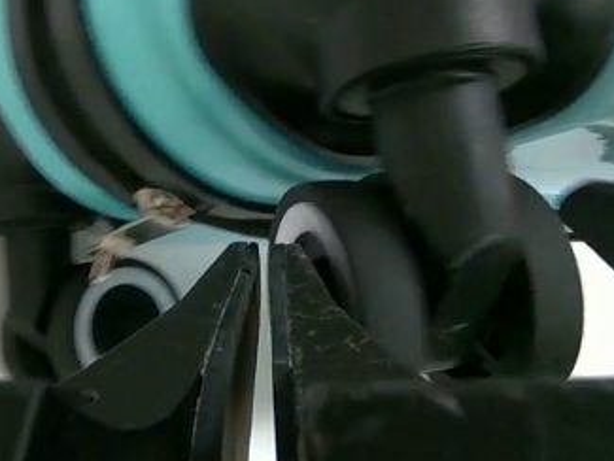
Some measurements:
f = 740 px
Prompt: Next: depth of the surface at (68, 367) minus depth of the surface at (167, 218).
1: 3.7 in 2: 2.6 in 3: 1.8 in
Response: 2

Prompt: Which lies at the greater depth: the surface at (501, 361) or the surface at (344, 138)?
1: the surface at (501, 361) 2: the surface at (344, 138)
Response: 2

Prompt: Estimate how far from the lens the surface at (492, 29) is.
1: 5.2 in 2: 2.5 in
Response: 1

Prompt: If I'm looking through this camera, how far away is the surface at (331, 101)?
1: 12.4 in 2: 5.7 in
Response: 2

